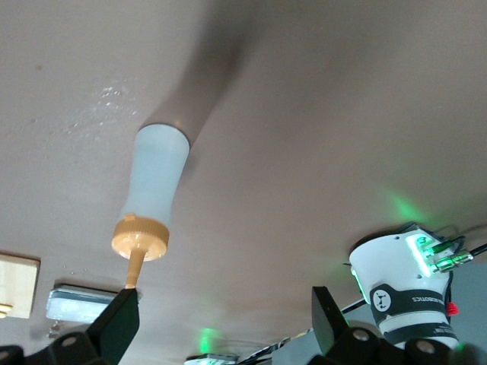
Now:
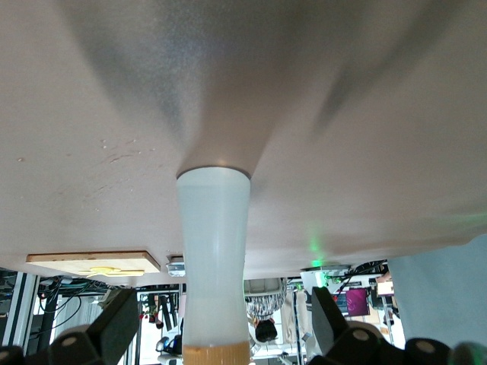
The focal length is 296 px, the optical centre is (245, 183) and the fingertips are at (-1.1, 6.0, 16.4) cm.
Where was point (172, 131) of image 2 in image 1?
[159, 80]
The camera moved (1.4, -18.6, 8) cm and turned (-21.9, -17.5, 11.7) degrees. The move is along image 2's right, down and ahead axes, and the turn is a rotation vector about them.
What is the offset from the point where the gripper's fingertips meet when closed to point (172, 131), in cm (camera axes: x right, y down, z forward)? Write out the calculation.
In image 1: (159, 80)
Lens distortion: small
With the camera's turn undone = (159, 80) rotated by (21.9, 17.5, -11.7) degrees = (209, -47)
Disparity in y = -47 − 131 = -178 px
Pixels from centre = -47 − 183 = -230 px
Depth = (focal length × move down − pixels from centre × move ahead) / disparity = (296 × (-18.6) − (-230) × 8) / (-178) = (-5505.6 − (-1840)) / (-178) = -3665.6 / (-178) = 20.6 cm
Right of the camera = (x − centre x) × depth / focal length = (172 − 245) × 20.6 / 296 = -5.1 cm
Down from the camera = (y − centre y) × depth / focal length = (131 − 183) × 20.6 / 296 = -3.6 cm
Offset = (right, down, depth) − fingertips = (-5.1, -3.6, 20.6) − (-1.1, 6.0, 16.4) = (-4.0, -9.6, 4.2) cm
Between the fingers? no
